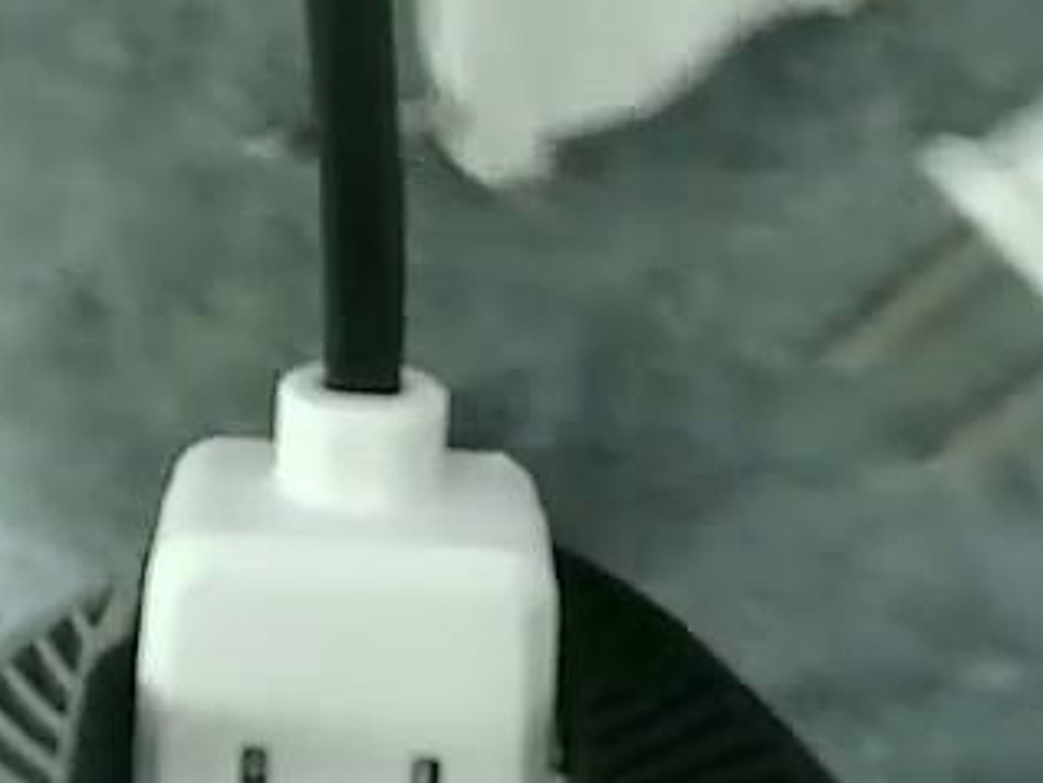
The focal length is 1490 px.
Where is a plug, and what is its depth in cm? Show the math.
Location: (347, 649)
Edge pixels: (139, 725), (546, 745)
Size in pixels = sqrt((546 - 139)^2 + (745 - 725)^2) = 407 px
Actual size: about 2.6 cm
Depth = focal length * actual size / size in pixels = 1490 * 2.6 / 407 = 9.5 cm
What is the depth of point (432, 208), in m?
0.109
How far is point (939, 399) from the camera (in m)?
0.115
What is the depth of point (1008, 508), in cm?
11.8
